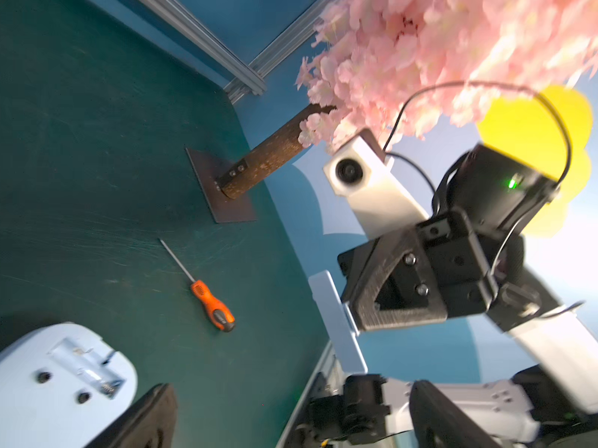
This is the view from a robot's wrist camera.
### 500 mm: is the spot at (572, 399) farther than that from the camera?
no

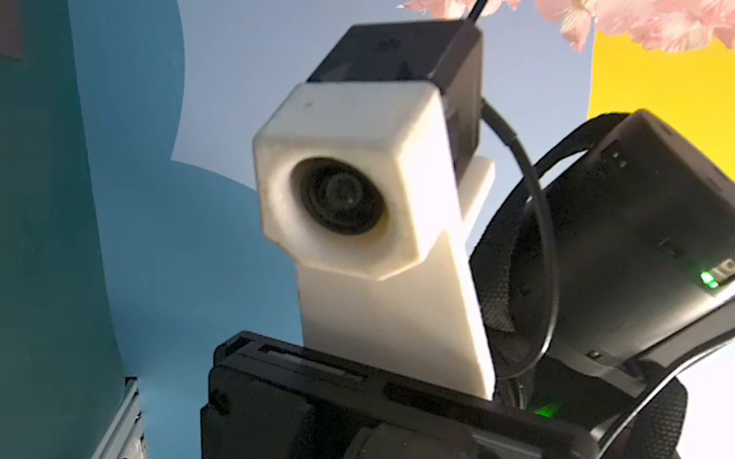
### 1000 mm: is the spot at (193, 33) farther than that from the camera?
no

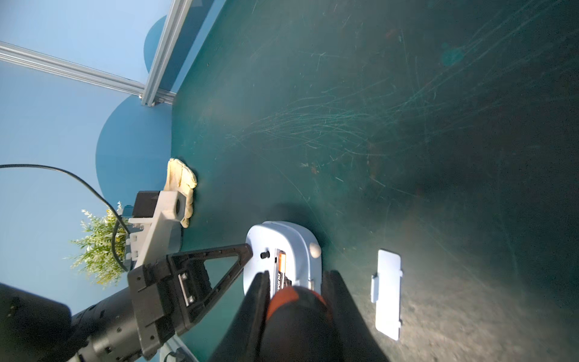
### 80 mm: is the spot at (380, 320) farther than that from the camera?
yes

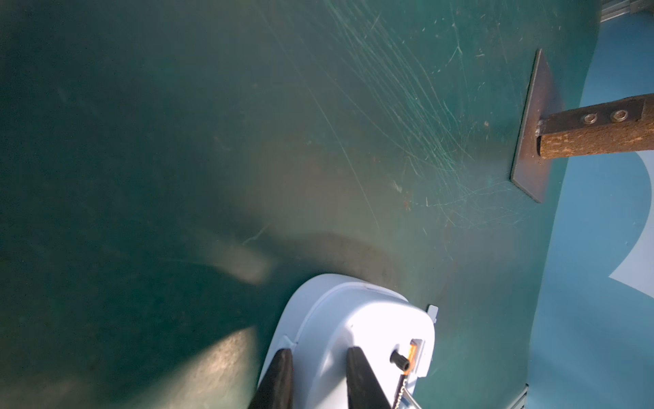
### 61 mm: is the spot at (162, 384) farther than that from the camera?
yes

